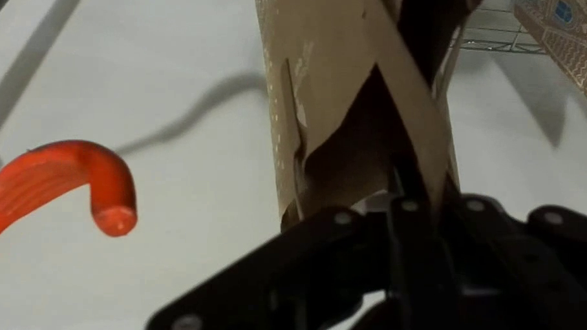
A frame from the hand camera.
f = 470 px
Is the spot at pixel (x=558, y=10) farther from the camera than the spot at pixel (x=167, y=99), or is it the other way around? the spot at pixel (x=167, y=99)
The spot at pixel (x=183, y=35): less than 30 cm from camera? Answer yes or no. no
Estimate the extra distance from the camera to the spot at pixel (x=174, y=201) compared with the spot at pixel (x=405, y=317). 51.6 cm
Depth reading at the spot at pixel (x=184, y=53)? 76.7 cm
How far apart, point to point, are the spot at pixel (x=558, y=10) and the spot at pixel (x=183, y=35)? 56.2 cm
